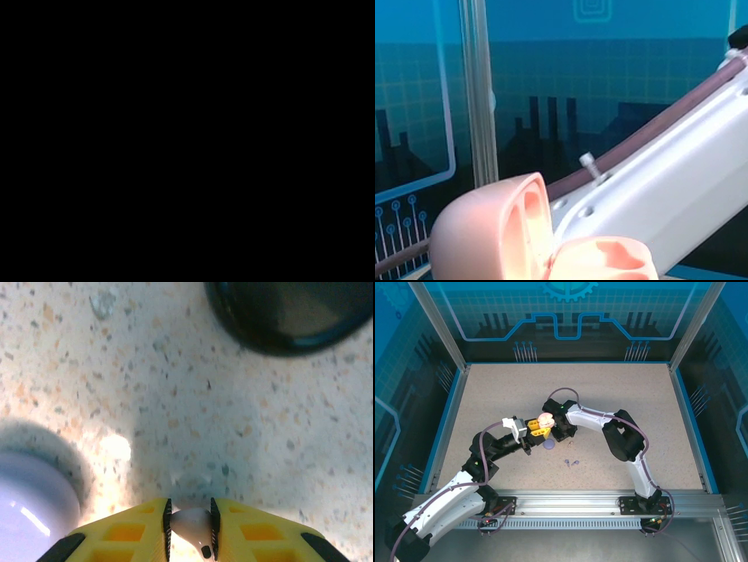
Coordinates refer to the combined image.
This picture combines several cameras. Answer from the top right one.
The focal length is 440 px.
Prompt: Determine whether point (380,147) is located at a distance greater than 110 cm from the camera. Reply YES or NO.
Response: NO

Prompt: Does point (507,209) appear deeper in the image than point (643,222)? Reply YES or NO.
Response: NO

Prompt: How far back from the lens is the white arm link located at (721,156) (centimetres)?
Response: approx. 19.1 cm

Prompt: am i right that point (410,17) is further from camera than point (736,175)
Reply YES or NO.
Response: YES

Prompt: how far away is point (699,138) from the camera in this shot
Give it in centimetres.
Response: approx. 19.0 cm

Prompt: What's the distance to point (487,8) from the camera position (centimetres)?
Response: approx. 91.4 cm

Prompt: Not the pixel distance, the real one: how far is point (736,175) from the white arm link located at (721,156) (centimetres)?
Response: approx. 1.3 cm

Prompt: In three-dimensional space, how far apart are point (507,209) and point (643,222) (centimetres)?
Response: approx. 12.6 cm

